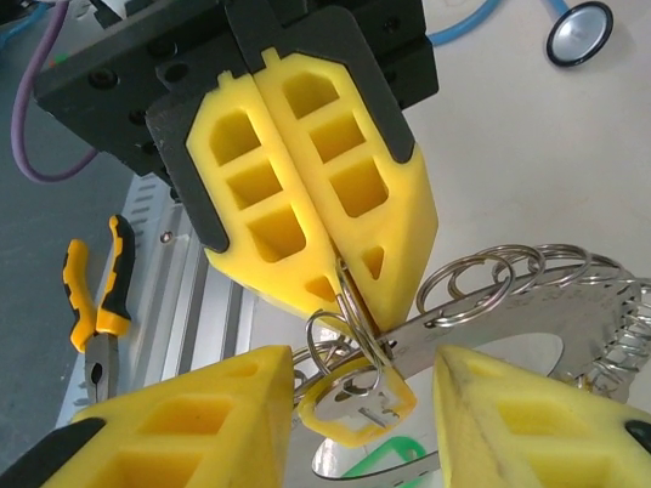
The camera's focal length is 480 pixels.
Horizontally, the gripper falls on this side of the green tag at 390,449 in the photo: left
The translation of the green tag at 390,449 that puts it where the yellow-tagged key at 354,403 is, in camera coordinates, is 1.6 centimetres left, 6.9 centimetres up and 10.9 centimetres back.
